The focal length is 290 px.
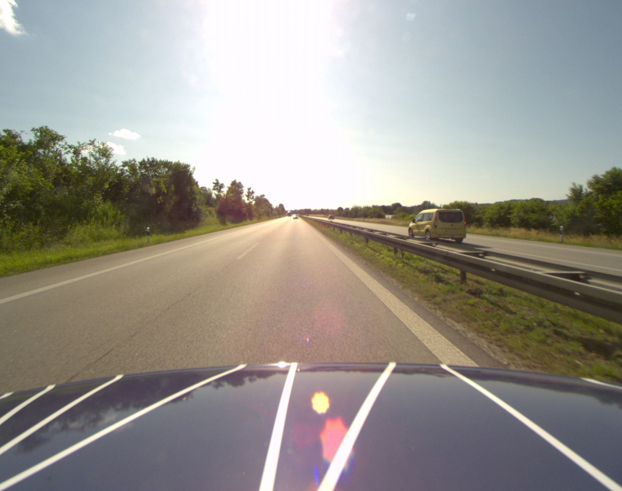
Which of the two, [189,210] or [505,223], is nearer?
[505,223]

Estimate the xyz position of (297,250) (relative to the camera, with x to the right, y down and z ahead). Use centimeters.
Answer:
(-66, 20, 1311)

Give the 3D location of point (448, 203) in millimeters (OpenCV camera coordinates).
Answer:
(21476, -6785, 46941)

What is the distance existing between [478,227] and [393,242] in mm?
4795

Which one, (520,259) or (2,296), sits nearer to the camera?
(2,296)

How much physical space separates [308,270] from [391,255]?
384 centimetres

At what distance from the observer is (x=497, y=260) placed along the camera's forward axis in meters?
10.9

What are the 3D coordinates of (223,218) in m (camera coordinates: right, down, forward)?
(-14.94, -4.57, 47.67)

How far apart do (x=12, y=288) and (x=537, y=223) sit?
3932cm

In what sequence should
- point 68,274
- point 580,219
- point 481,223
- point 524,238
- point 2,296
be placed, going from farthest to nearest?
point 580,219 > point 524,238 > point 481,223 > point 68,274 > point 2,296

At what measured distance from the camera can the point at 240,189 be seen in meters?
60.7

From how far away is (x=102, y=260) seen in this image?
1141 cm

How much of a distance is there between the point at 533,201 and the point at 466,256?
94.5 ft

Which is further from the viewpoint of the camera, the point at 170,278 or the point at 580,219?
the point at 580,219

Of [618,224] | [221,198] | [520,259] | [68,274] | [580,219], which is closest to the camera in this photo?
[68,274]

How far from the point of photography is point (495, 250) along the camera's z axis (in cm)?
1316

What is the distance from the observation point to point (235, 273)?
8.49 meters

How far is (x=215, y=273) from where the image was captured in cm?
834

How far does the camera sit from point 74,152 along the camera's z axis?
17133mm

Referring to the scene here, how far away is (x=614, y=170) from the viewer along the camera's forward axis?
77.3 m

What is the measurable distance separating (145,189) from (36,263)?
1677cm

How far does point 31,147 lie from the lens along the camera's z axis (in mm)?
17889

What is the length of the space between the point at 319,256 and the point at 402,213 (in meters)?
66.5
